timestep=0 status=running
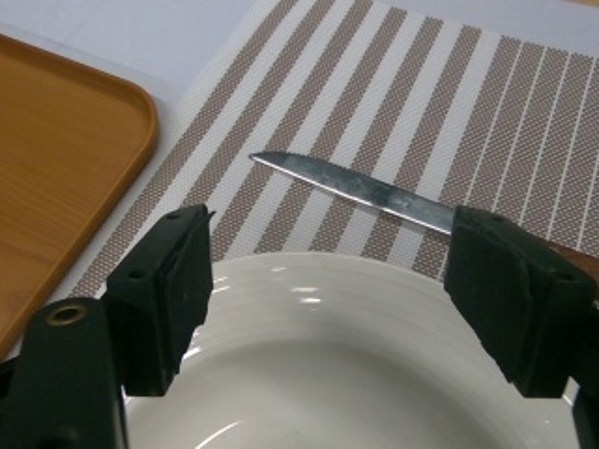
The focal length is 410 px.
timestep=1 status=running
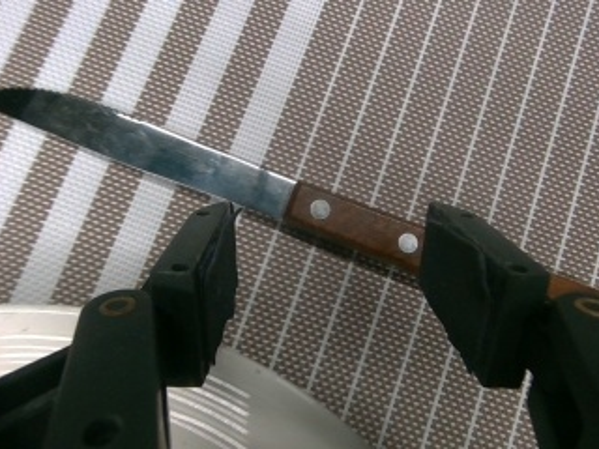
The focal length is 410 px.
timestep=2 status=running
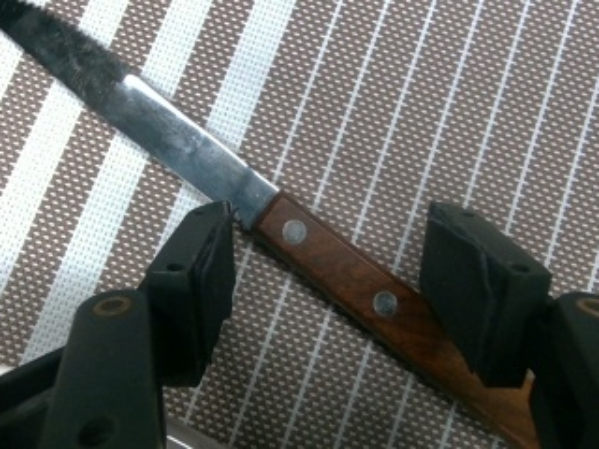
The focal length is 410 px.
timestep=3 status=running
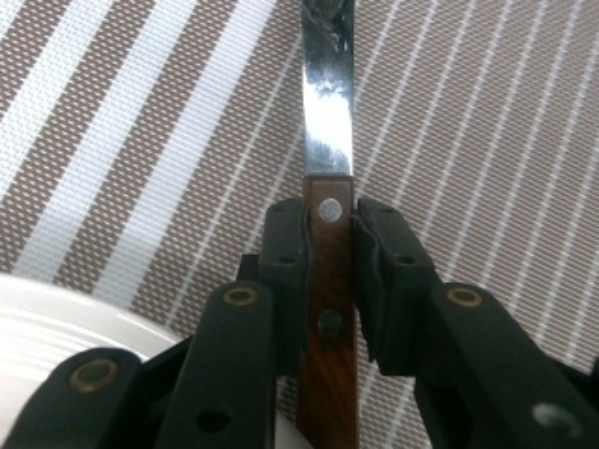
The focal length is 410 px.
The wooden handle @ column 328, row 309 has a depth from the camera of 3.7 in.
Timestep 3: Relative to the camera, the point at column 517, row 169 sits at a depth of 5.6 in.
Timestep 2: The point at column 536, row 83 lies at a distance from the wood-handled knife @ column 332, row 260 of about 3.0 in.
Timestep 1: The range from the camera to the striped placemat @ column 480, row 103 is 5.3 in.
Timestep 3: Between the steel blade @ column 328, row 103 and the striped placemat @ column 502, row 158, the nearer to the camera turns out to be the steel blade.
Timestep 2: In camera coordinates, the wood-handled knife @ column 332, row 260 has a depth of 4.0 in.
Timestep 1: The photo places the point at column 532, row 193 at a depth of 5.2 in.
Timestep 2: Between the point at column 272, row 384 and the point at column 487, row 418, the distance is 2.0 in.
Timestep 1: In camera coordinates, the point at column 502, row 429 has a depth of 4.8 in.
